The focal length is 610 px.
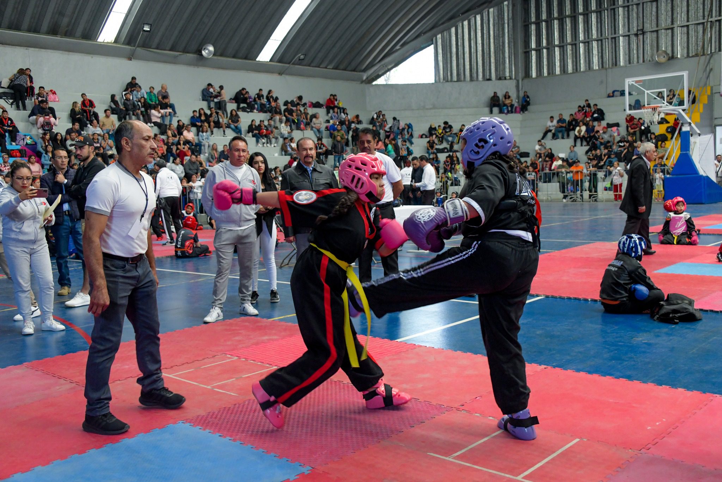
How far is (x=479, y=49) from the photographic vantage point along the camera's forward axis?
38.2 meters

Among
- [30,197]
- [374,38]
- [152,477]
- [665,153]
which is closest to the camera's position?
[152,477]

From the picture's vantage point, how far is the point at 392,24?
34.2m

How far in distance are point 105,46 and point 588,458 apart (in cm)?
2776

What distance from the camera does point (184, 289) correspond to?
9.30 metres

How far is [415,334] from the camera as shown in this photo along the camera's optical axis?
6203 millimetres

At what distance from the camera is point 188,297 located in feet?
28.3

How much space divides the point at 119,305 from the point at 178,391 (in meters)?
0.98

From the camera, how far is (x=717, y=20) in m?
31.1

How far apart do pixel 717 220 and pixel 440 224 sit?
15.2 m

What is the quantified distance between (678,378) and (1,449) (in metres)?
4.63

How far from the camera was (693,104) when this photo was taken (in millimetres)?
30984

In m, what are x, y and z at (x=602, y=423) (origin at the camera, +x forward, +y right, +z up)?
(3.79, 1.49, -1.13)

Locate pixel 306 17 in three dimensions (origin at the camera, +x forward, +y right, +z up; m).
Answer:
(30.27, -2.67, 11.00)

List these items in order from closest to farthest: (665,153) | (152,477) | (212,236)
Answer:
(152,477), (212,236), (665,153)

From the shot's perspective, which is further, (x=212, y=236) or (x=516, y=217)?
(x=212, y=236)

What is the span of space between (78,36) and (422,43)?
2062 centimetres

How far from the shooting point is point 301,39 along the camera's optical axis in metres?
31.9

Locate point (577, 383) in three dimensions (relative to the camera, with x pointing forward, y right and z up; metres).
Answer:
(4.53, 1.60, -1.05)

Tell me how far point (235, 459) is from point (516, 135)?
35090 mm

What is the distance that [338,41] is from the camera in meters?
33.8

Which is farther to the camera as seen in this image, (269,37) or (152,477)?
(269,37)

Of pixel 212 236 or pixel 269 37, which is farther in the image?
pixel 269 37
